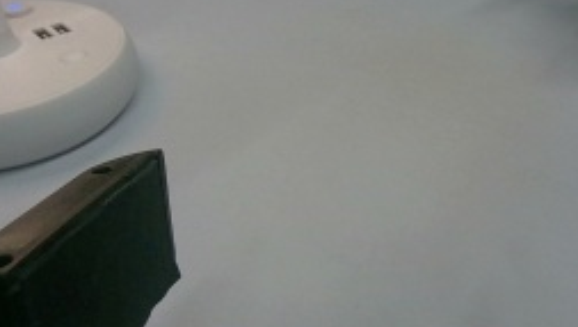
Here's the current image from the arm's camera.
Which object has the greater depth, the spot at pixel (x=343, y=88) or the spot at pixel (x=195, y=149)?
Farther: the spot at pixel (x=343, y=88)
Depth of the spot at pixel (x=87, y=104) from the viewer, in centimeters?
About 23 cm from the camera.
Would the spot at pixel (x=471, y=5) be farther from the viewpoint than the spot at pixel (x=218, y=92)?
Yes.
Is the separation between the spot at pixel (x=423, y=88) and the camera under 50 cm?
Yes.
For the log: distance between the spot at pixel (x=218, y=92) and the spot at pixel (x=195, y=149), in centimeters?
Looks like 5 cm.
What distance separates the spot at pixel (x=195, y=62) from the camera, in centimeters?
About 30 cm.
